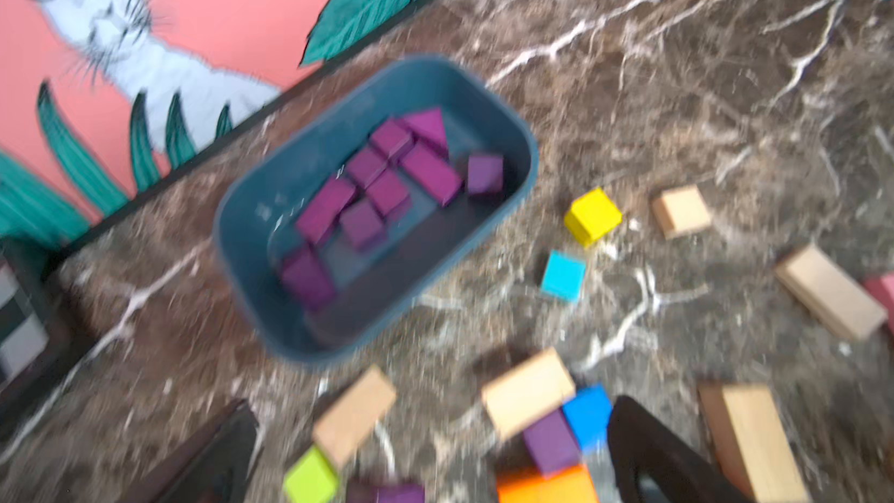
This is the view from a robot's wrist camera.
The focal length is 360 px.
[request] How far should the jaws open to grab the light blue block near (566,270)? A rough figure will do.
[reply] 3 centimeters
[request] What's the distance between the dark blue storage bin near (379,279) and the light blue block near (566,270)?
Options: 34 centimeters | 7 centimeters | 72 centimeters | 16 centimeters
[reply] 16 centimeters
